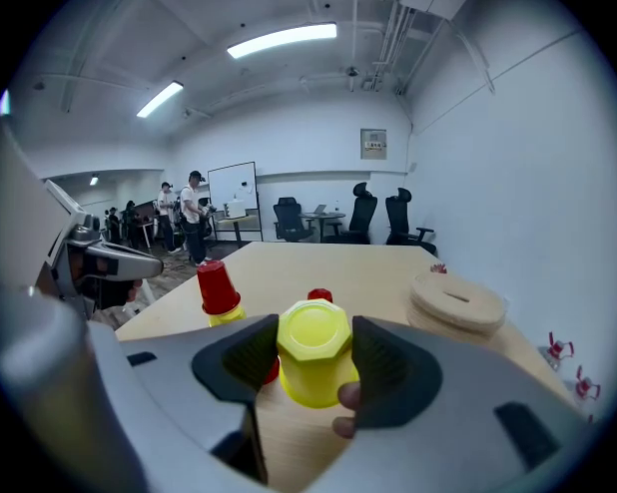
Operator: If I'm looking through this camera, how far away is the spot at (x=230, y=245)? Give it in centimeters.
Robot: ~337.8 cm
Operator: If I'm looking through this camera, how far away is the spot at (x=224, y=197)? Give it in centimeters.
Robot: ~282.0 cm
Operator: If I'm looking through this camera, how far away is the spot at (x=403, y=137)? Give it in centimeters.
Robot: ~196.5 cm
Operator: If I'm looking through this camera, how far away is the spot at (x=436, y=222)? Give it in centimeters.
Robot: ~157.1 cm
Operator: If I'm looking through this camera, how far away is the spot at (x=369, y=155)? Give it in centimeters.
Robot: ~222.1 cm
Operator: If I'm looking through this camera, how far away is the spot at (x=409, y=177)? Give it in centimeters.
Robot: ~215.5 cm
